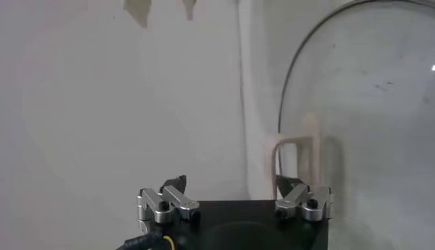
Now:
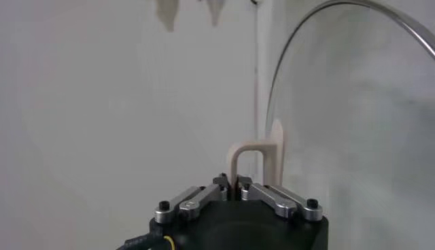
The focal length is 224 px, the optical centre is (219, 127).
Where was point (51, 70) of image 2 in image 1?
[30, 75]
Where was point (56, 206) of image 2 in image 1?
[44, 213]
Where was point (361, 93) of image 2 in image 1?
[334, 80]
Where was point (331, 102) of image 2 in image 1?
[308, 91]
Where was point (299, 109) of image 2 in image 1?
[280, 101]
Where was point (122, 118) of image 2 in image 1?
[107, 120]
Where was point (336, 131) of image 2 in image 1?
[314, 120]
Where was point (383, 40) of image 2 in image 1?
[351, 26]
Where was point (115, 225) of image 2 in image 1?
[106, 228]
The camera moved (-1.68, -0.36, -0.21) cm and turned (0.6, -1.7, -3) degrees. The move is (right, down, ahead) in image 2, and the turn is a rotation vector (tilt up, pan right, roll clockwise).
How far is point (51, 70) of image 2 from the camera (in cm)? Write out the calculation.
In image 1: (30, 75)
Lens distortion: small
Without the rotation = (30, 75) rotated by (-0.6, 1.7, 3) degrees = (44, 69)
Shift in x = 44 - 51 = -7 px, too small to triangulate
Estimated depth: about 57.4 cm
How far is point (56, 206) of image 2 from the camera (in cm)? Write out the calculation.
In image 1: (44, 213)
Lens distortion: small
Without the rotation = (44, 213) rotated by (-0.6, 1.7, 3) degrees = (50, 205)
Shift in x = 50 - 56 = -6 px, too small to triangulate
Estimated depth: about 61.6 cm
